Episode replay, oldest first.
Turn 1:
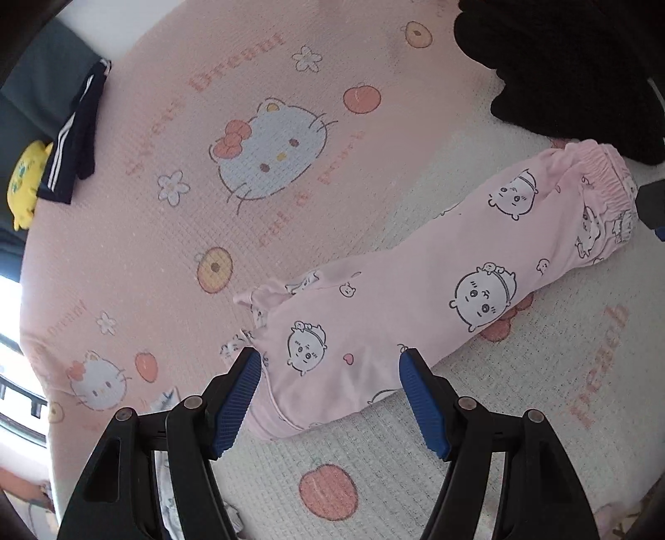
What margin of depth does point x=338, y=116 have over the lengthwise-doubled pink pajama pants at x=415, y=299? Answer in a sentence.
I'd say 17.9 cm.
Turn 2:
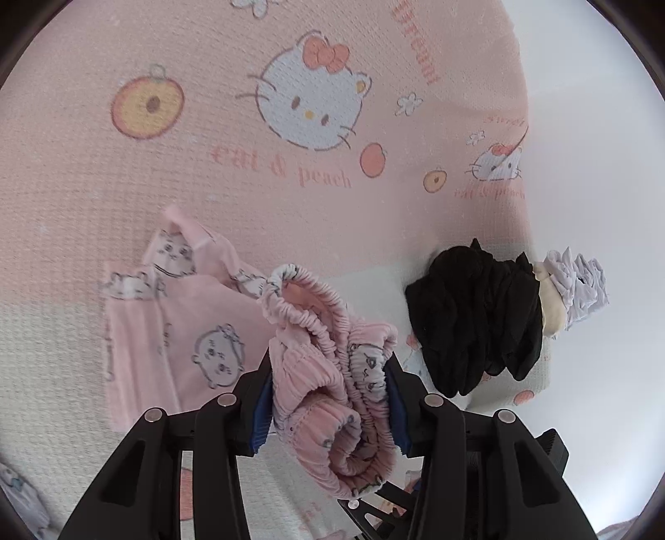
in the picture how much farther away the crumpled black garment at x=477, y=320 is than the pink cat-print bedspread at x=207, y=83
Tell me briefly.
Just about 19.4 cm.
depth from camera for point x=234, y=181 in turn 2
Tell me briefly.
Close to 21.6 cm.
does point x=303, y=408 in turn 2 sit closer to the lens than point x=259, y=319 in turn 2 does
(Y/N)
Y.
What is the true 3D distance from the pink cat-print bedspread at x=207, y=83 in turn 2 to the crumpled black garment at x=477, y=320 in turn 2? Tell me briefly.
Roughly 46.0 cm in a straight line.
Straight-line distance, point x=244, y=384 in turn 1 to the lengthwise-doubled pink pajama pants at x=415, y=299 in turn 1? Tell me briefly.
Best guess: 11.7 cm.
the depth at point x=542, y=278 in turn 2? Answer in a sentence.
The camera is 31.5 cm from point x=542, y=278 in turn 2.
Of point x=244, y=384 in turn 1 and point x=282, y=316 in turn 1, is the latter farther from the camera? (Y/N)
Y.
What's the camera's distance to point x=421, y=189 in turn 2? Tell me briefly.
About 51.3 cm.
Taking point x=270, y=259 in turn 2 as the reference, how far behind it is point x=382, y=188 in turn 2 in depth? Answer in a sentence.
My estimate is 19.1 cm.
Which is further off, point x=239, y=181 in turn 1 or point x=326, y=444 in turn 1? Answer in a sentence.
Point x=239, y=181 in turn 1 is the more distant one.
